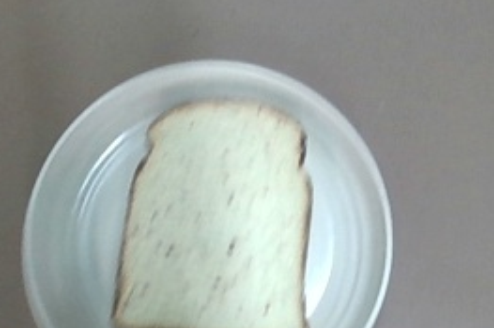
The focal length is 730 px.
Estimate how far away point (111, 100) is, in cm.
40.3
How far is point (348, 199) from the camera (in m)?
0.40
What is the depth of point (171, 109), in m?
0.41
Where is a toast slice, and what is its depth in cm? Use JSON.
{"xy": [213, 252], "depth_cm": 40.0}
